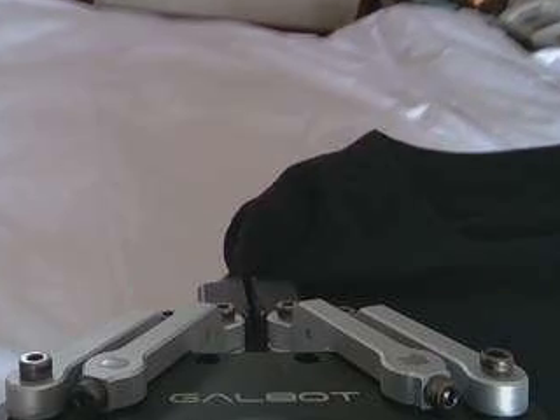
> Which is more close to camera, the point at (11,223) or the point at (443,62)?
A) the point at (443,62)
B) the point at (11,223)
B)
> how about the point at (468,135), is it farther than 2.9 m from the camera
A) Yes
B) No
B)
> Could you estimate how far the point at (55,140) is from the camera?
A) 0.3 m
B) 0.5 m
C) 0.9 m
C)
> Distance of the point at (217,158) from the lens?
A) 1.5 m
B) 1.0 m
B)
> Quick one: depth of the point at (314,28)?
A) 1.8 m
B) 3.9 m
B)
